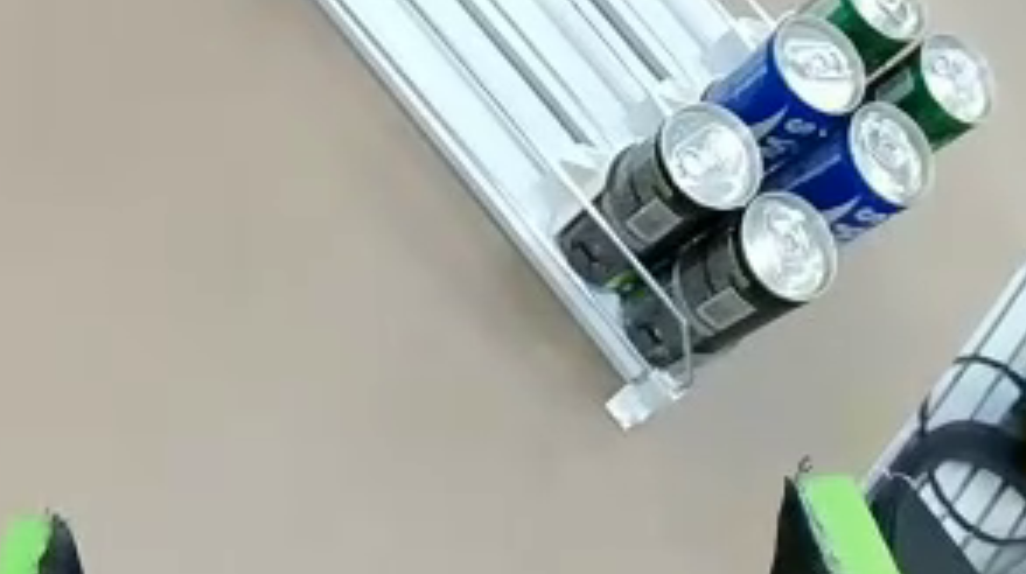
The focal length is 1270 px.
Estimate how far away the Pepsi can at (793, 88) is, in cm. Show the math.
Actual span: about 5.2 cm
Edges: (757, 50), (834, 132)
Span in pixels = sqrt((834 - 757)^2 + (132 - 50)^2) = 112 px
Depth = focal length * actual span / span in pixels = 1270 * 5.2 / 112 = 59.0 cm
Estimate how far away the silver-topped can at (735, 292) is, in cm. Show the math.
Actual span: about 4.8 cm
Edges: (702, 240), (758, 328)
Span in pixels = sqrt((758 - 702)^2 + (328 - 240)^2) = 104 px
Depth = focal length * actual span / span in pixels = 1270 * 4.8 / 104 = 58.6 cm
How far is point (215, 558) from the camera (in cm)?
54.2
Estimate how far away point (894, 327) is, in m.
0.70
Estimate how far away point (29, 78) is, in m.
0.61
